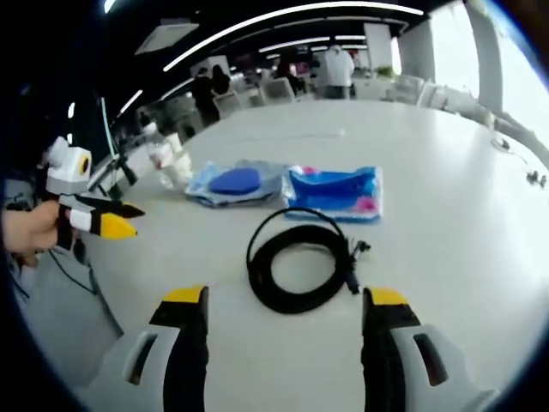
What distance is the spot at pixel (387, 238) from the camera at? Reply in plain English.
The spot at pixel (387, 238) sits 188 mm from the camera.
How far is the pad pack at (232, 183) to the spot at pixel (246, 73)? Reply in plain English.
distance from the pad pack at (232, 183) to the spot at pixel (246, 73) is roughly 3627 mm
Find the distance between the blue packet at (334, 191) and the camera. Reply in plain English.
The estimated depth of the blue packet at (334, 191) from the camera is 246 mm.
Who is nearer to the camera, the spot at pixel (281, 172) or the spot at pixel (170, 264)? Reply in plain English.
Comparing the spot at pixel (281, 172) and the spot at pixel (170, 264), the smaller distance from the camera belongs to the spot at pixel (170, 264).
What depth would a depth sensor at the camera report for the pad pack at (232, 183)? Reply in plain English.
The pad pack at (232, 183) is at a depth of 325 mm.
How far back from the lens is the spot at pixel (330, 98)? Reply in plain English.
The distance between the camera and the spot at pixel (330, 98) comes out to 2342 mm.
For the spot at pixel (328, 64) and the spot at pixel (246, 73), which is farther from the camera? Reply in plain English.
Comparing the spot at pixel (246, 73) and the spot at pixel (328, 64), the more distant object is the spot at pixel (246, 73).
